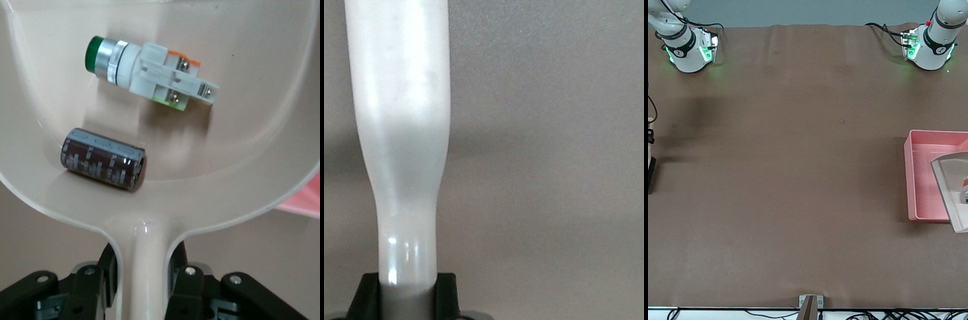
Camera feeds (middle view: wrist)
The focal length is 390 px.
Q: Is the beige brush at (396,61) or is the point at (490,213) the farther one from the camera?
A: The point at (490,213).
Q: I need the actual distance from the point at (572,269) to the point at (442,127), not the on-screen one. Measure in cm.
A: About 12.6 cm, straight-line.
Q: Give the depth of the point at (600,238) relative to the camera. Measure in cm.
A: 22.7 cm.
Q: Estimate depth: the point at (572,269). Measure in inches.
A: 9.0 in or so.
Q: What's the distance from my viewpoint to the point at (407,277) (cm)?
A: 15.0 cm.
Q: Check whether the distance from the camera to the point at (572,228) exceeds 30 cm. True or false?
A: False
